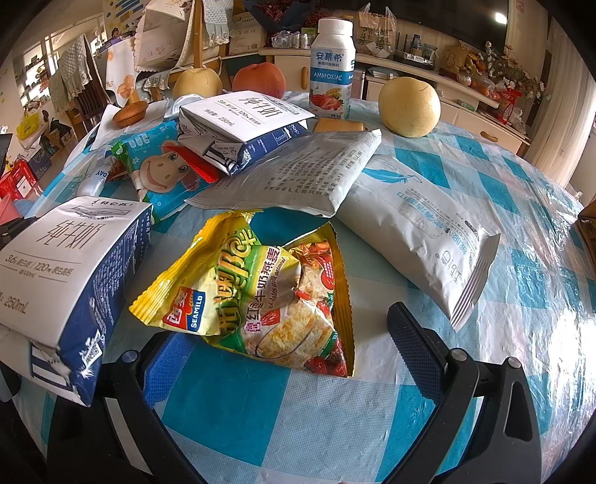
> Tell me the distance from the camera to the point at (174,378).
0.071 meters.
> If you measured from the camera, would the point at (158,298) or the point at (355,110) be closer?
The point at (158,298).
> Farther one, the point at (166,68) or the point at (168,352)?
The point at (166,68).
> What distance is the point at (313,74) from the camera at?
0.214 meters.
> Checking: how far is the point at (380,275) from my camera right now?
0.129 meters.
